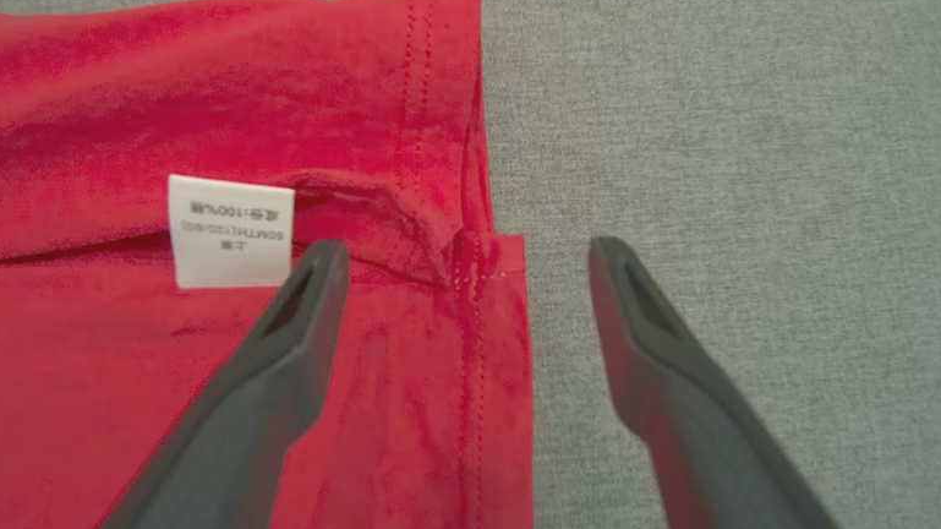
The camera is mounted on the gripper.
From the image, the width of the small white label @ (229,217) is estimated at 2.6 centimetres.
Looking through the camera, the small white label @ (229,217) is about 12.8 centimetres away.
